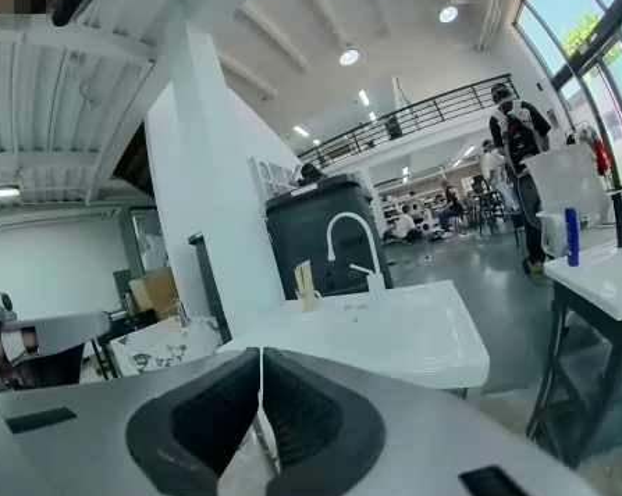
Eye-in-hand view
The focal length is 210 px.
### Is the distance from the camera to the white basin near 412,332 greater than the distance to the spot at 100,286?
no

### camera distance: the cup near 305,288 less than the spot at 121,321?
yes

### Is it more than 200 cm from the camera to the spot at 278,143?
yes

